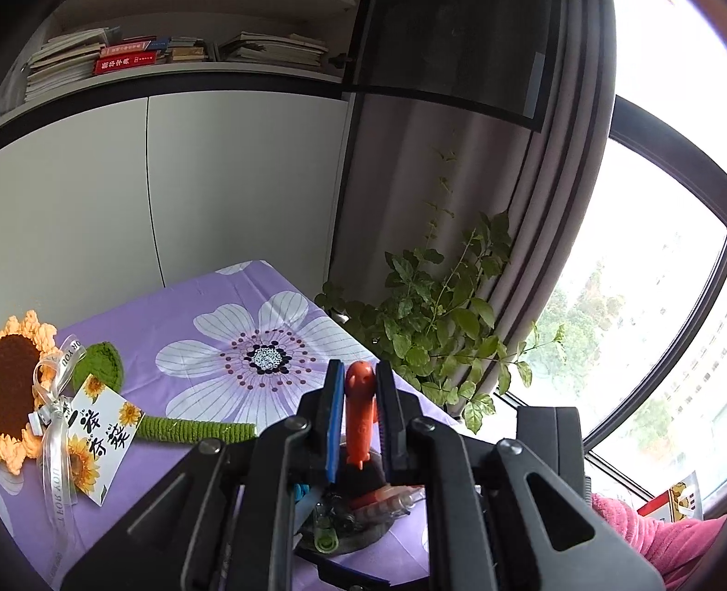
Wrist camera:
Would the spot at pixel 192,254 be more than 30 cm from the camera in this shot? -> yes
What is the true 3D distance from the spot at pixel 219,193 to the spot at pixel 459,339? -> approx 70.2 cm
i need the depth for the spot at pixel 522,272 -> Around 59.4 cm.
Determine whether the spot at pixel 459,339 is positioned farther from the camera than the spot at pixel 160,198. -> yes
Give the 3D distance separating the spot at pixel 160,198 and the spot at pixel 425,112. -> About 64.4 cm.
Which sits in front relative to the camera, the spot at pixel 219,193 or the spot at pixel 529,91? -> The spot at pixel 529,91, by the look of it.
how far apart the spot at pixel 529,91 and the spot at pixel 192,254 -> Estimated: 81.0 cm.
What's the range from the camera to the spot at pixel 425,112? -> The spot at pixel 425,112 sits about 59.2 cm away.
